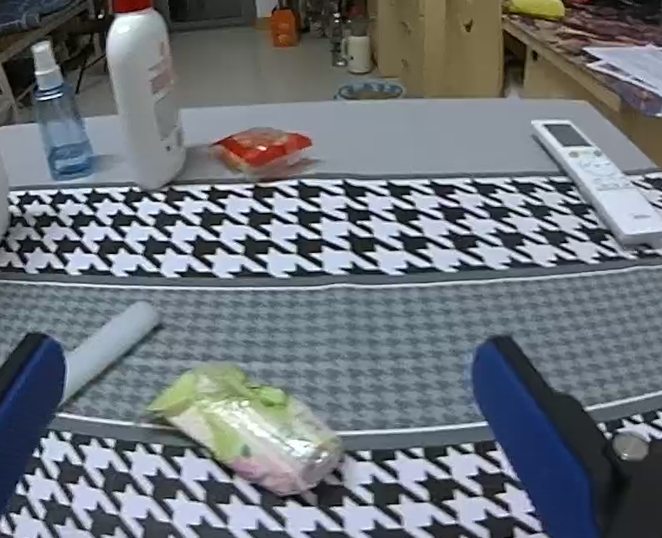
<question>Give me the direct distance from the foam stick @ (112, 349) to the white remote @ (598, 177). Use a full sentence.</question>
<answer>A string stretched from the foam stick @ (112, 349) to the white remote @ (598, 177) would measure 38 centimetres.</answer>
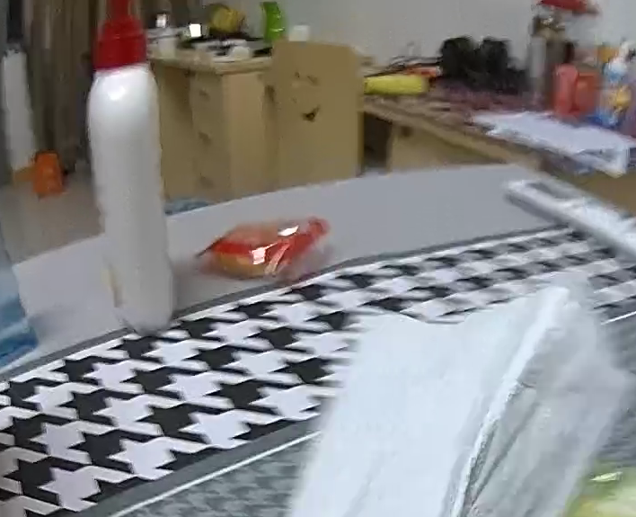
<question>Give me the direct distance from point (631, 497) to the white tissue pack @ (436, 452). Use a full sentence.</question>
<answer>A string stretched from point (631, 497) to the white tissue pack @ (436, 452) would measure 9 centimetres.</answer>
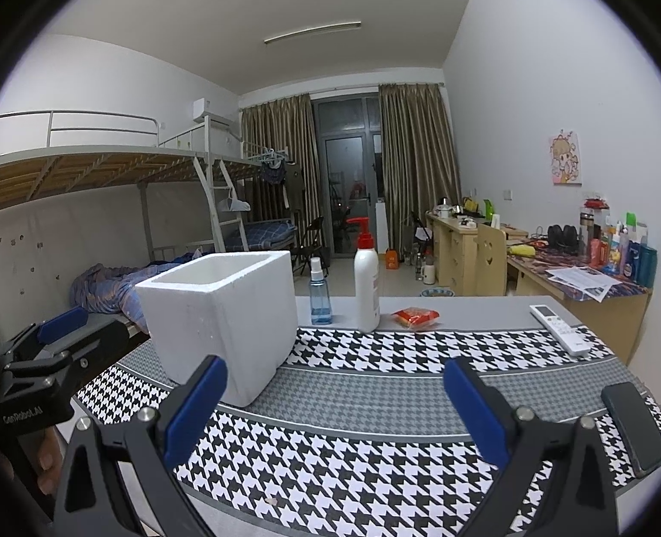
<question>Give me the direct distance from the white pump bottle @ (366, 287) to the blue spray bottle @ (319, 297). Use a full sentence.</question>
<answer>A string stretched from the white pump bottle @ (366, 287) to the blue spray bottle @ (319, 297) would measure 11 centimetres.</answer>
